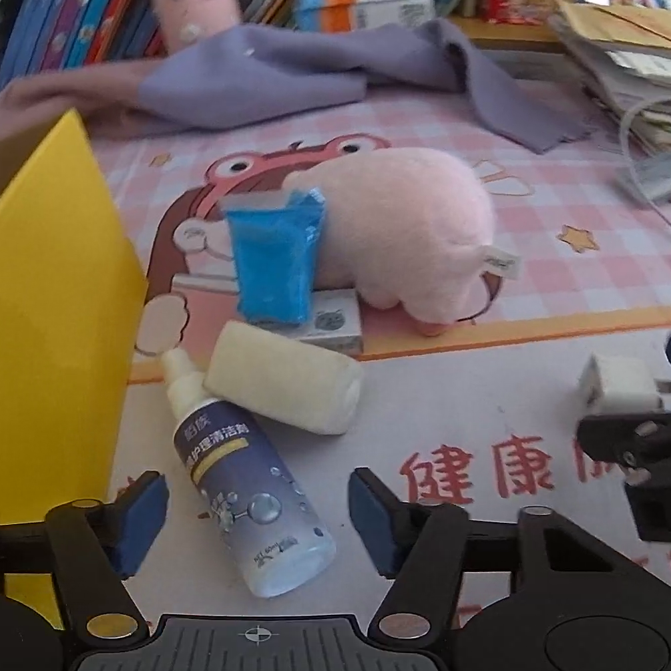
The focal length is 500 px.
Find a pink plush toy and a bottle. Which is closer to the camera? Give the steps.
Pink plush toy: at (408, 217), depth ≈ 19.0 cm
Bottle: at (278, 542), depth ≈ 14.9 cm
Comparison: 14.9 < 19.0
Closer: bottle
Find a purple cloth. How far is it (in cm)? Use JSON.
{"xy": [245, 75], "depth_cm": 37.3}
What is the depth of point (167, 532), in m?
0.191
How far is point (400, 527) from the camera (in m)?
0.095
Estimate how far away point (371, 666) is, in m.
0.052
